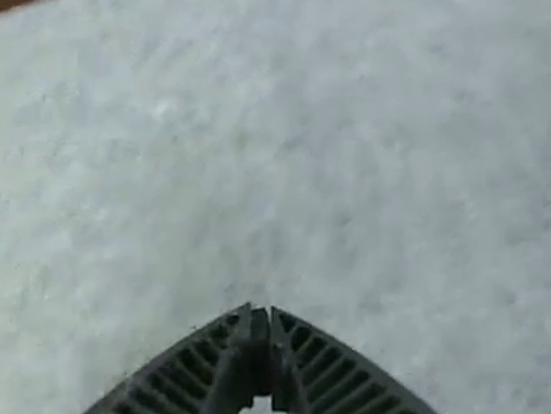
Point x=475, y=375 has a depth from the camera of 31.4cm.
Point x=95, y=18 appears at a camera distance of 42.5cm.
The distance separating point x=325, y=230 and point x=95, y=18 is roughly 20.7cm.
